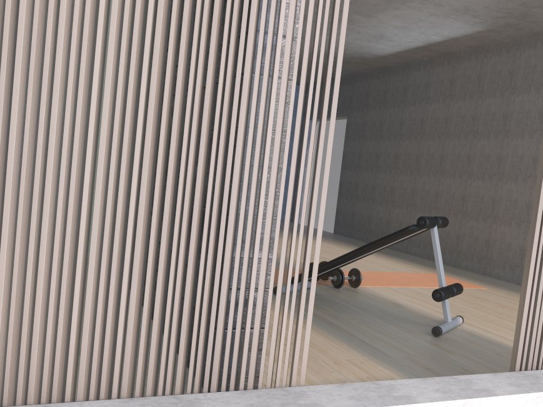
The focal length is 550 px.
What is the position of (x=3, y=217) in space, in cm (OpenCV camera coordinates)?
(-65, 3, 137)

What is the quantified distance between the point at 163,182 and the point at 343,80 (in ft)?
28.6

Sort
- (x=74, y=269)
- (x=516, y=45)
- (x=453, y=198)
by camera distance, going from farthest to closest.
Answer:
(x=453, y=198) > (x=516, y=45) > (x=74, y=269)

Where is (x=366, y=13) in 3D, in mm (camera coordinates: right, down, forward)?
(1036, -2072, 6056)

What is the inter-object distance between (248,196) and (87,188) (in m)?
0.83

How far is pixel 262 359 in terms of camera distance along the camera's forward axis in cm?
168

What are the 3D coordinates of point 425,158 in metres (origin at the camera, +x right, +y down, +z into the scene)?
(2.14, -0.63, 7.65)

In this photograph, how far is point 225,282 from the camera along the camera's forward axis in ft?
5.28

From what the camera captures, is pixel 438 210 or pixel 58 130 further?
pixel 438 210

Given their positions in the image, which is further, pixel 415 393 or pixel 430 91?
pixel 430 91

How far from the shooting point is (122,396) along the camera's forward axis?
1520 mm

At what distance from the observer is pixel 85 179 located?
143cm

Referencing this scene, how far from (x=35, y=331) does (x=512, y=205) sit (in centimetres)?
585

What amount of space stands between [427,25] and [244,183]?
5.36 m

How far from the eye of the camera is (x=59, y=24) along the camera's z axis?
1.38 m

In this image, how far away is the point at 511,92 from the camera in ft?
20.9

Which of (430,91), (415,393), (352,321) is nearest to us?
(415,393)

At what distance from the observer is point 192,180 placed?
1570 millimetres

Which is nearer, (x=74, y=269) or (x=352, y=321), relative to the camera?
(x=74, y=269)

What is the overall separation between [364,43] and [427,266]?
3.03 metres

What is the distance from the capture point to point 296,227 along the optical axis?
168 centimetres

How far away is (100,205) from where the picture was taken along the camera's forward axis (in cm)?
145

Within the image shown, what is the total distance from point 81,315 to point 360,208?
7.78 m
